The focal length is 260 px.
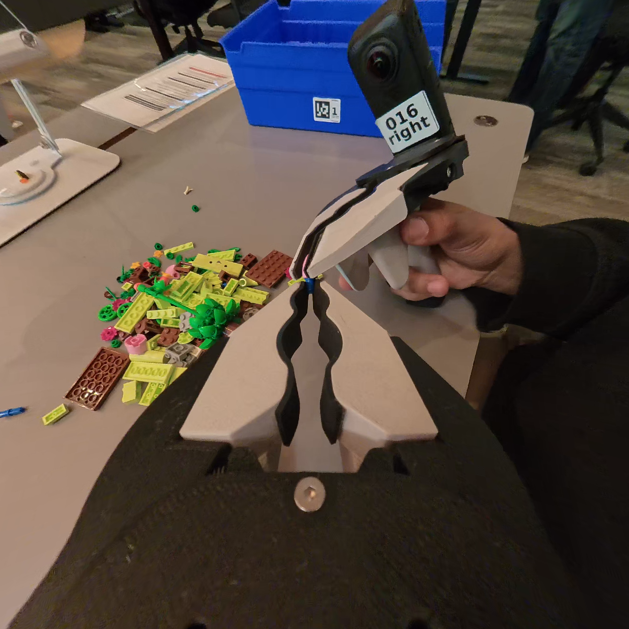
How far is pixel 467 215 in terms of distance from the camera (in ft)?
0.618

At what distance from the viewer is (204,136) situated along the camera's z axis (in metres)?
0.427

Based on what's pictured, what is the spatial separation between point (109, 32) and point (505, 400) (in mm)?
5175

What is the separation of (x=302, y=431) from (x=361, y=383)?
0.466 feet

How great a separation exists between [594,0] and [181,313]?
1766 millimetres

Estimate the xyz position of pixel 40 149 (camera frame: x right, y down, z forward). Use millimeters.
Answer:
(-436, -263, 419)

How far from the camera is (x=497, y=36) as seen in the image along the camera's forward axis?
2.506 metres

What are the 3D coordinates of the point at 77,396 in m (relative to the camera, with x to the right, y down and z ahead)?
(-0.194, 0.067, 0.216)

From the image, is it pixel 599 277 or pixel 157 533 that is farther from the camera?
pixel 599 277

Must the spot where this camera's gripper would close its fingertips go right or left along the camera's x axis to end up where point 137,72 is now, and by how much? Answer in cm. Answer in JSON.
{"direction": "left", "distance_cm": 161.7}

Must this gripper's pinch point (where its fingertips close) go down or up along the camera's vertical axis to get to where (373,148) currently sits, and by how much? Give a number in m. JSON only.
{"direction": "up", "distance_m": 0.230}

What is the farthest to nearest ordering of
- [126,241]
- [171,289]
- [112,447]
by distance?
1. [126,241]
2. [171,289]
3. [112,447]

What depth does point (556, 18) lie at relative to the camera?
1.071 meters

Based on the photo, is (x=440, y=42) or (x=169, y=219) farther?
(x=440, y=42)

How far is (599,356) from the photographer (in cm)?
17.7

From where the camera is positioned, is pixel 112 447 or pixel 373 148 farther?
pixel 373 148

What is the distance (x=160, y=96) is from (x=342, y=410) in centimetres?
69.8

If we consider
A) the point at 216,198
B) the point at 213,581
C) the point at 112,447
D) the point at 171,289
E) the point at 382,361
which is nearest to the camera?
the point at 213,581

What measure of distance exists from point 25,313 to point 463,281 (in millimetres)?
419

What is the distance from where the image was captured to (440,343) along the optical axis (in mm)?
232

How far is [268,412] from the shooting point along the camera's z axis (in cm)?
6.9

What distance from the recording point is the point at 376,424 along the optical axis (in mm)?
67

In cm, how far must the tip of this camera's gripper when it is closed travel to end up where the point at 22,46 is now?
38.4

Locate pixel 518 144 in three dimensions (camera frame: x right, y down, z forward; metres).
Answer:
(0.292, -0.243, 0.378)

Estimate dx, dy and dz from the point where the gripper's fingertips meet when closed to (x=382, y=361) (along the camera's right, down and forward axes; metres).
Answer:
(0.022, 0.030, -0.067)

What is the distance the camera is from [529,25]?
2610mm

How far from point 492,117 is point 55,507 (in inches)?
26.97
